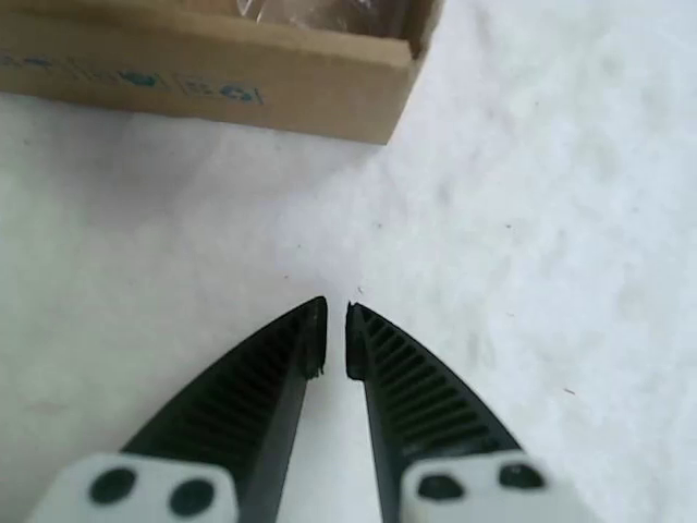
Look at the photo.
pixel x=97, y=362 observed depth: 14 cm
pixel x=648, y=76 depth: 15 cm
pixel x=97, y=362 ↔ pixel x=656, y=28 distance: 20 cm
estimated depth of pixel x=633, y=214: 15 cm
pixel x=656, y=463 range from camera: 14 cm
